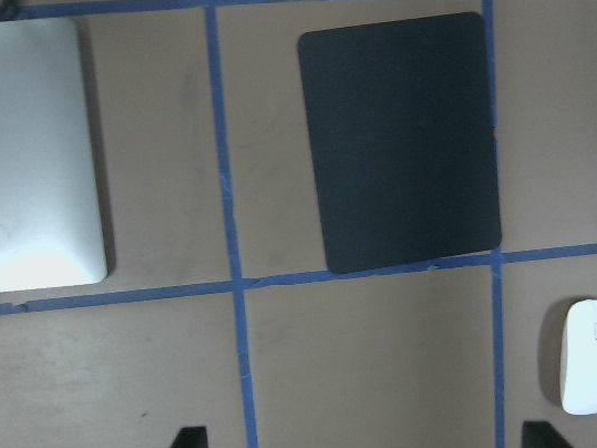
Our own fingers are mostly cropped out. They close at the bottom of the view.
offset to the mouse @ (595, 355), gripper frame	Right by 23.3 cm, down by 7.1 cm, forward by 29.9 cm.
